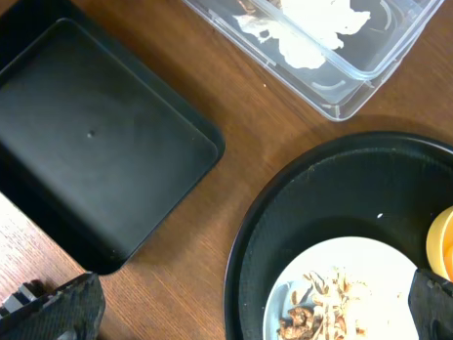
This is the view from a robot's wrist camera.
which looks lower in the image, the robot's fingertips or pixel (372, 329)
pixel (372, 329)
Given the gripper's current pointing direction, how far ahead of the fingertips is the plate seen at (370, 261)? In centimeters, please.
19.9 centimeters
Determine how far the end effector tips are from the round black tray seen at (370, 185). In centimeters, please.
30.0 centimeters
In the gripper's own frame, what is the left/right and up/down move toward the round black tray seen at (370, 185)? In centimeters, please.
12.8 centimeters to the right; 9.8 centimeters down
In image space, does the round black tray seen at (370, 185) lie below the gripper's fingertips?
no
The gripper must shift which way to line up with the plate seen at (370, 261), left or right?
right
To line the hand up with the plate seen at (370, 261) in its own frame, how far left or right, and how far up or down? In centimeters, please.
12.2 centimeters to the right; 16.4 centimeters down
